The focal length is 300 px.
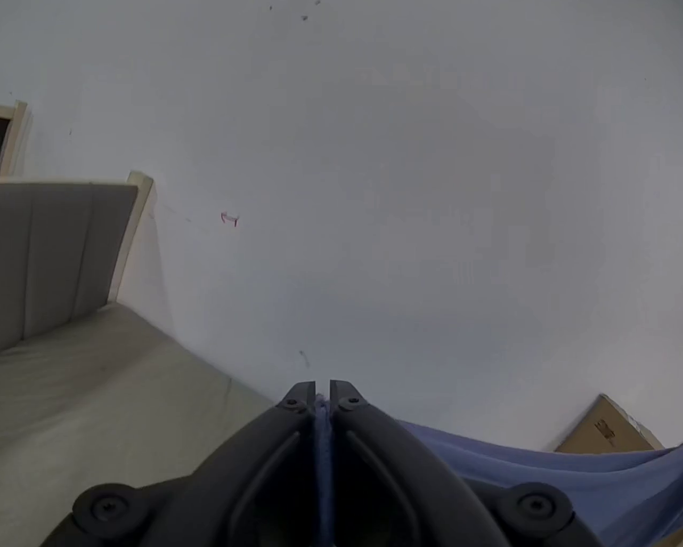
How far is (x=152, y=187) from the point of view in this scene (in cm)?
68.4

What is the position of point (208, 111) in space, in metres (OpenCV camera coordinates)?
(-0.326, -0.403, 0.633)

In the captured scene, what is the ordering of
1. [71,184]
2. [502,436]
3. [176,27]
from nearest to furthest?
[71,184] < [176,27] < [502,436]

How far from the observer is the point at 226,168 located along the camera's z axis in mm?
663

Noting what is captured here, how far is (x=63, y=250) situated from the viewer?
467 mm

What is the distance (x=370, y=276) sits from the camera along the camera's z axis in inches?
27.43

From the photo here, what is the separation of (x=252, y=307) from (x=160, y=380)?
29.5 centimetres

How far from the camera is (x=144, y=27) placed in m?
0.576

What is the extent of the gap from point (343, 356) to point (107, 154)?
0.892 m

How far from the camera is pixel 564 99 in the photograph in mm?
563

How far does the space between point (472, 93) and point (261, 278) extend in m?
0.674

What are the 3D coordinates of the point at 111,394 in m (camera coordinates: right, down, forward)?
(-0.474, 0.262, 0.481)

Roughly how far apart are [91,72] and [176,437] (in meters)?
1.109

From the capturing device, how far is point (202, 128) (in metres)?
0.644

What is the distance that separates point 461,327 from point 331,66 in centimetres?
69.7

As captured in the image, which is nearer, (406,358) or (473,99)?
(473,99)

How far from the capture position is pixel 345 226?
0.676 m

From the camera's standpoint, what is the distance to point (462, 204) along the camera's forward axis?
2.123 ft

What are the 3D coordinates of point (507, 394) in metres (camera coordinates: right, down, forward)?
(0.473, 0.345, 0.742)

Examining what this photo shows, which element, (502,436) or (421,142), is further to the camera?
(502,436)

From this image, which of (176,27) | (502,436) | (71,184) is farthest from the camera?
(502,436)

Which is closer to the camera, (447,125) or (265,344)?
(447,125)

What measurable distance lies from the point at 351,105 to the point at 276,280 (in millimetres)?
443
